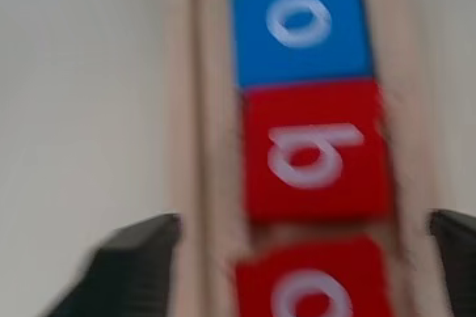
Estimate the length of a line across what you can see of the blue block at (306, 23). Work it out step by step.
Actual size ~ 2.9 cm
Edges: (235, 31), (363, 18)
Apparent size = sqrt((363 - 235)**2 + (31 - 18)**2) = 129 px
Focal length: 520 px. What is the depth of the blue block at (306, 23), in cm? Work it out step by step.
Depth = focal length * actual size / apparent size = 520 * 2.9 / 129 = 11.7 cm
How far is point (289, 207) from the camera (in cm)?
10.3
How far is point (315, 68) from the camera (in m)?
0.11
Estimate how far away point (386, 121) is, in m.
0.11
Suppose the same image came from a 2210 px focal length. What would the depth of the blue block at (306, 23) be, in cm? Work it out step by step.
Depth = focal length * actual size / apparent size = 2210 * 2.9 / 129 = 49.7 cm
